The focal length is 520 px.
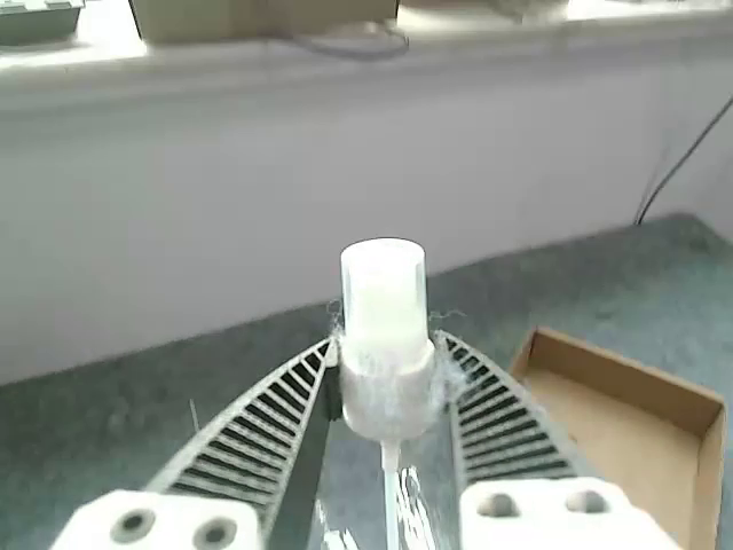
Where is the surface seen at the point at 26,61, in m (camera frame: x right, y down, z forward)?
(-0.214, -0.135, 0.325)

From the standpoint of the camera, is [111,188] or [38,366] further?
[38,366]

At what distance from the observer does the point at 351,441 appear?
0.437 metres

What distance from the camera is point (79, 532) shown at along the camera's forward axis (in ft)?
0.230

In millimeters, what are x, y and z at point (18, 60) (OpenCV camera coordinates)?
(-220, -136, 326)

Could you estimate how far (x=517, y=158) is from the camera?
1.862ft

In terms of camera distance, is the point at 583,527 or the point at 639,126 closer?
the point at 583,527

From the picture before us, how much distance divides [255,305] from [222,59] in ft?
0.806

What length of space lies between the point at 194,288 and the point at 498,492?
450mm

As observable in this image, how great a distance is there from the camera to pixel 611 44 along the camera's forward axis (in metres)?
0.505

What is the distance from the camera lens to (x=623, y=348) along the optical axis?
53.6cm

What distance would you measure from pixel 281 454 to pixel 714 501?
0.425m

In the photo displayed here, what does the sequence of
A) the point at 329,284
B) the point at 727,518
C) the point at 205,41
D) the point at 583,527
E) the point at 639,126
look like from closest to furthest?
the point at 583,527
the point at 205,41
the point at 727,518
the point at 329,284
the point at 639,126

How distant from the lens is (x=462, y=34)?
1.386ft

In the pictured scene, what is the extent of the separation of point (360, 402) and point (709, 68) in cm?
69.8

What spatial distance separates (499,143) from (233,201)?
0.282 metres

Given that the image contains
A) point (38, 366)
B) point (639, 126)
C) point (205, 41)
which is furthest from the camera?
point (639, 126)

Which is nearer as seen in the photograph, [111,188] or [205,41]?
[205,41]

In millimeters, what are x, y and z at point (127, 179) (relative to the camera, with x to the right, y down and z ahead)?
(-190, -76, 412)

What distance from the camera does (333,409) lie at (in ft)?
0.400

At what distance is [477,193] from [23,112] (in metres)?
0.419

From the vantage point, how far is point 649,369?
1.480 ft

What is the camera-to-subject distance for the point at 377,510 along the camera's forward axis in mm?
387
